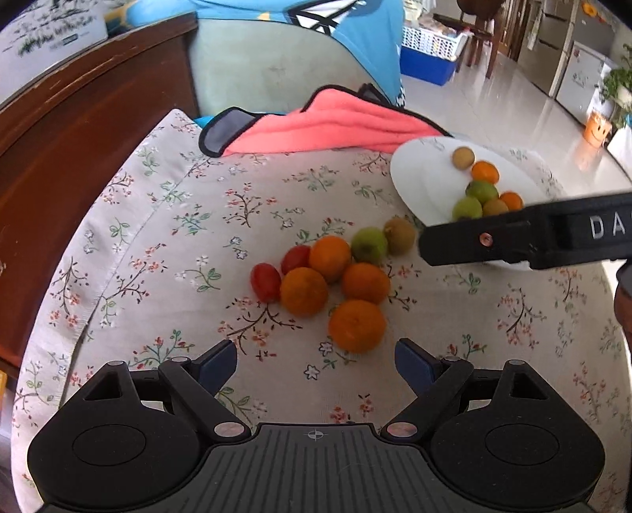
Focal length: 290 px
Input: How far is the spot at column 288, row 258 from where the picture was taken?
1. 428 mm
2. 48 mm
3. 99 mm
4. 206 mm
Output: 4
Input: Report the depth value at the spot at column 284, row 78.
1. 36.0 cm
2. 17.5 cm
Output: 1
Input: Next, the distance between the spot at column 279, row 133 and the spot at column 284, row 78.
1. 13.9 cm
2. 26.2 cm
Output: 1
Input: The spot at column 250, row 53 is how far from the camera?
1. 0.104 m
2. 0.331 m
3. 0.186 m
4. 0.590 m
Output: 2
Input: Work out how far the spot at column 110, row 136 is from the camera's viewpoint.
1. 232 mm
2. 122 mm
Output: 1
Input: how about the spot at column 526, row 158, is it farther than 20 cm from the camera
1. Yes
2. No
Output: 1
